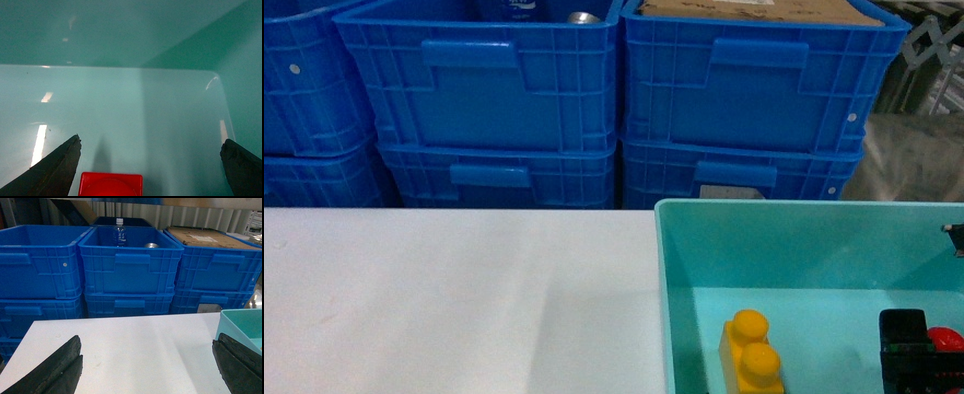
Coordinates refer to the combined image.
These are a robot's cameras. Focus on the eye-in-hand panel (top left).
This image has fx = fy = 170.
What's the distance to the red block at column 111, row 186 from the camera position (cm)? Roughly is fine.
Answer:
8
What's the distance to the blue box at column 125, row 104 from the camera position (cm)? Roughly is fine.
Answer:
14
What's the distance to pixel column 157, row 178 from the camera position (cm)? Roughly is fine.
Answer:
12
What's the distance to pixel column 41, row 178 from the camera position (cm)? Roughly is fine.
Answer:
7
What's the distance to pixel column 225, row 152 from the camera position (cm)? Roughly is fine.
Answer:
9
